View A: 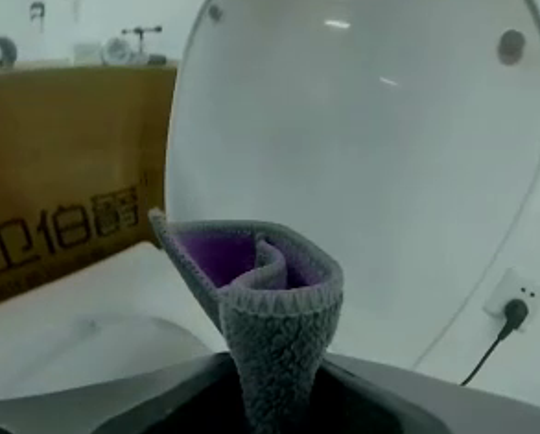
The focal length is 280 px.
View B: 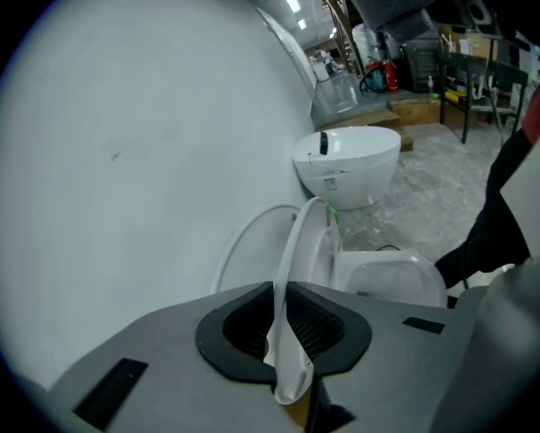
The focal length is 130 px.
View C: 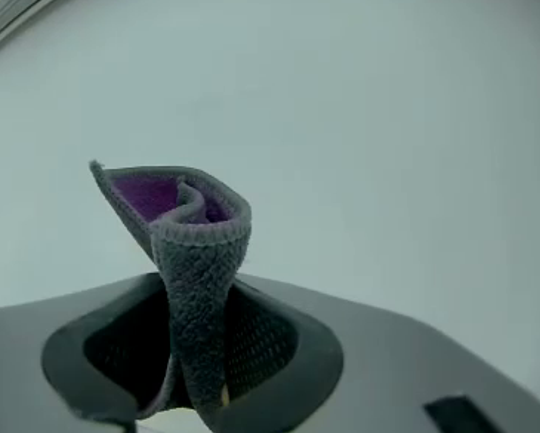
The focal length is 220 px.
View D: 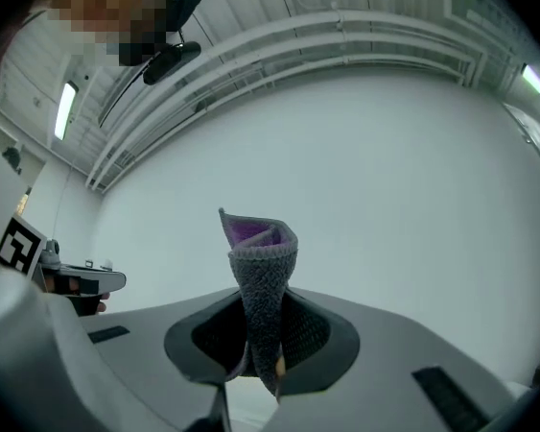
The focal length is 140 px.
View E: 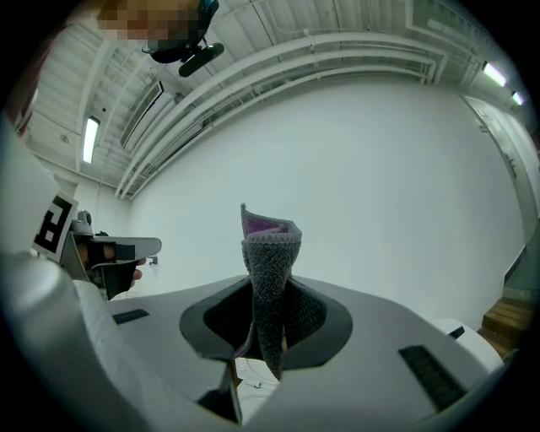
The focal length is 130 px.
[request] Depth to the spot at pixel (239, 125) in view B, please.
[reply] 18.8 inches.
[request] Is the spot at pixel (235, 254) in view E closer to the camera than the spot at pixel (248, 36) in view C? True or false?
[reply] False.
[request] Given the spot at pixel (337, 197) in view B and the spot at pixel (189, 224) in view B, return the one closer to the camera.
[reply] The spot at pixel (189, 224) in view B.
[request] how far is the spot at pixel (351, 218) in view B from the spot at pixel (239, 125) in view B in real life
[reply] 36.6 inches.
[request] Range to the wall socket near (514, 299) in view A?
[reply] 13.3 inches.
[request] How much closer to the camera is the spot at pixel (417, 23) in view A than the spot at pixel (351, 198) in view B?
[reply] 25.5 inches.
